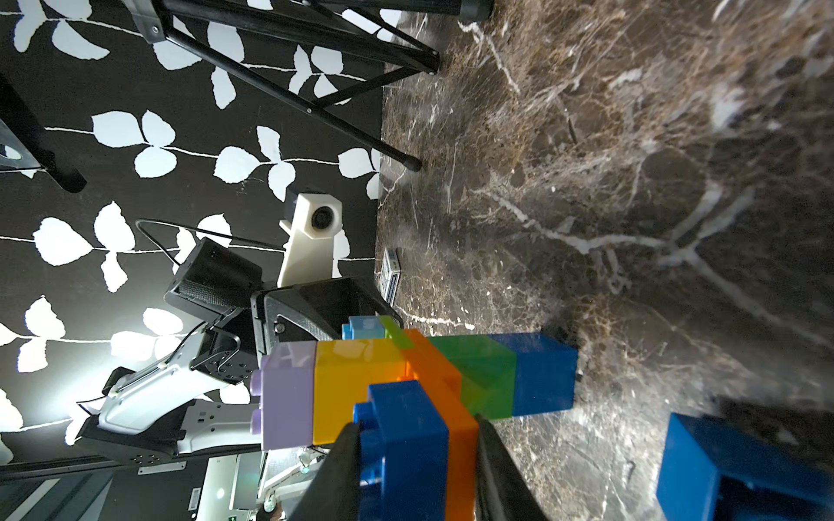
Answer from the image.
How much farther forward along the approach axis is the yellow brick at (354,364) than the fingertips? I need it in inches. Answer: about 1.2 in
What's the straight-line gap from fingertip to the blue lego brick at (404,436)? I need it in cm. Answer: about 1.8 cm
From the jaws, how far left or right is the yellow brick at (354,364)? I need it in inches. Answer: left by 1.0 in
